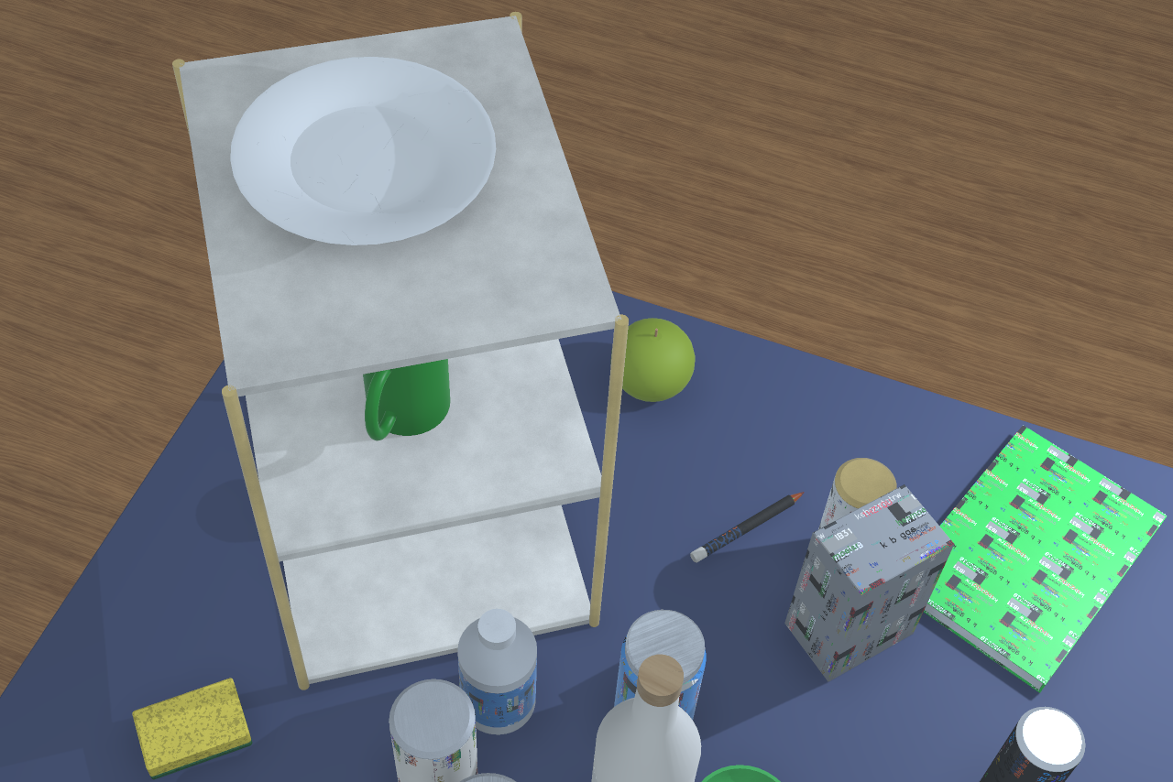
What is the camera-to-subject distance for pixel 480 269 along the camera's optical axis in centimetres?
103.8

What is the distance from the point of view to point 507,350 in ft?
4.151

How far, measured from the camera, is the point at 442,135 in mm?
1103

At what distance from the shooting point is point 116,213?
102.74 inches

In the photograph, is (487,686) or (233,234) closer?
(233,234)

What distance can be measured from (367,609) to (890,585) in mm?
456

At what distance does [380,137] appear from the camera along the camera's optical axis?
1102mm

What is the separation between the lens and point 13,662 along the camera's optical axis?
211.7cm

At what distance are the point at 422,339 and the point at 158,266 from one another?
5.463 ft

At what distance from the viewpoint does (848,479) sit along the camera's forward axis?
1.306m

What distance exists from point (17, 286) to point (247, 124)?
157.8 centimetres

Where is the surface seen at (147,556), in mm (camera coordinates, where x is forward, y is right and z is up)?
(1387, -397, -150)

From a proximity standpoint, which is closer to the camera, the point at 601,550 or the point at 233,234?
the point at 233,234

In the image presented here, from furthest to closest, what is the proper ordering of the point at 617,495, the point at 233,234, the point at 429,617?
the point at 617,495, the point at 429,617, the point at 233,234

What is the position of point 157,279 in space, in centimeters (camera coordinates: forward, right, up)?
(252.8, -70.8, 18.4)

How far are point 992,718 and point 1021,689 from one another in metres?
0.041

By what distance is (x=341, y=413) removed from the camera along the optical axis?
1.221 meters
